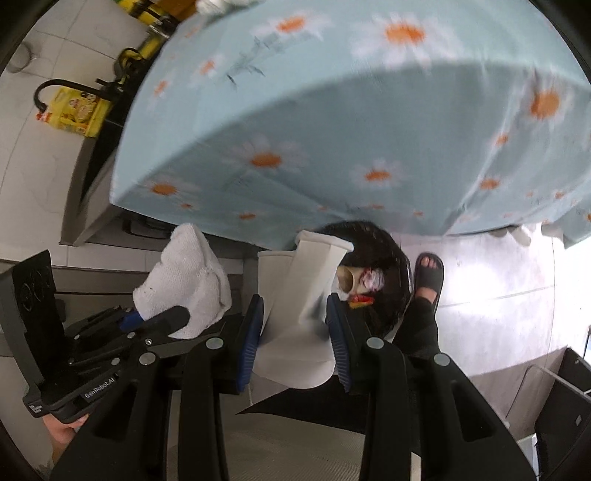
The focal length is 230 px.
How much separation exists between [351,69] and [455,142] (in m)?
0.093

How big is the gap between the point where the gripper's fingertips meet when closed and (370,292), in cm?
37.0

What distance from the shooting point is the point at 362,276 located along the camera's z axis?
443 millimetres

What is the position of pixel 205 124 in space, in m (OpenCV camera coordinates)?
(-0.052, -0.072, 0.114)

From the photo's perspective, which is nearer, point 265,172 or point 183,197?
point 265,172

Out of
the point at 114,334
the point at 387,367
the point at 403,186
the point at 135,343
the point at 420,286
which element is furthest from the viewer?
the point at 420,286

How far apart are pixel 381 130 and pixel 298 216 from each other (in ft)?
0.738

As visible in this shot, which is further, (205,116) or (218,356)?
(205,116)

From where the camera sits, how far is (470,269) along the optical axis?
27.13 inches

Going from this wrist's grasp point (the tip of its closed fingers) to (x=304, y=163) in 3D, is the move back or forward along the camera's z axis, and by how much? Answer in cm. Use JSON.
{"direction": "forward", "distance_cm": 3.2}

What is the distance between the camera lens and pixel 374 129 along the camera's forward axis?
11.4 centimetres

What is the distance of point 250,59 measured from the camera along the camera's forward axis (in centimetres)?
10.5

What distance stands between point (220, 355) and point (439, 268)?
34.45 inches

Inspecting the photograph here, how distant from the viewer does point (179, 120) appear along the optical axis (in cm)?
13.2

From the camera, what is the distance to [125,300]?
59.1 centimetres

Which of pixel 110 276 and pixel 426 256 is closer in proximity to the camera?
pixel 110 276

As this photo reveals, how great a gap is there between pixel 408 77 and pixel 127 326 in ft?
0.796

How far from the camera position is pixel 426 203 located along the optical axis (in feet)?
0.795

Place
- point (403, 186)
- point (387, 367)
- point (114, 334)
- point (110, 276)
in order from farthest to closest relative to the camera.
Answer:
point (110, 276) > point (403, 186) > point (114, 334) > point (387, 367)

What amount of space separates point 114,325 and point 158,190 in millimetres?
129

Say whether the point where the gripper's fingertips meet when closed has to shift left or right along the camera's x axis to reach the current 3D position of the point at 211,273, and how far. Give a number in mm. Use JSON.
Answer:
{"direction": "left", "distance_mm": 59}

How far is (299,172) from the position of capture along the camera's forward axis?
0.178 m

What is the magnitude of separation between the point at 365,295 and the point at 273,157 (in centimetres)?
39.0

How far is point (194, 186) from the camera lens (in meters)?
0.187

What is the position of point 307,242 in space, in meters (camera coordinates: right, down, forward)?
(0.007, -0.002, 0.102)

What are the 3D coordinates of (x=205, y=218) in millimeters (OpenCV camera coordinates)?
(-116, -36, 283)

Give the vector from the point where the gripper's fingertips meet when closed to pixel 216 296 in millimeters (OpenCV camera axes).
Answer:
(-57, 1, 28)
